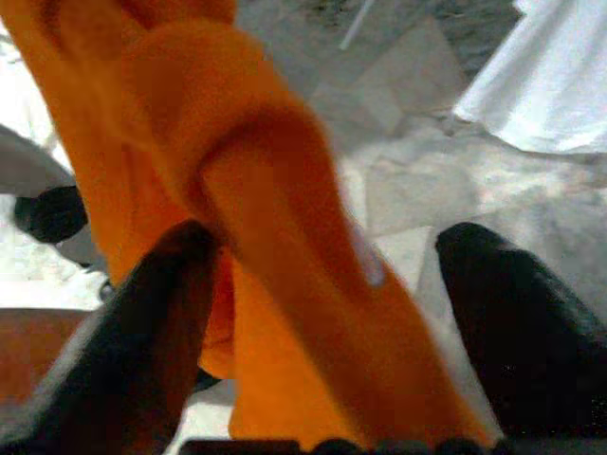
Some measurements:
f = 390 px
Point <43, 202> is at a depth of 17 inches.
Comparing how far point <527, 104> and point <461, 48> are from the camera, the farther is point <461, 48>.
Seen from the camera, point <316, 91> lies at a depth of 37 inches.
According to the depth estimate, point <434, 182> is 34 inches from the camera.
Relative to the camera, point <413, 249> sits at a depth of 32 inches.
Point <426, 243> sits 32 inches from the camera.
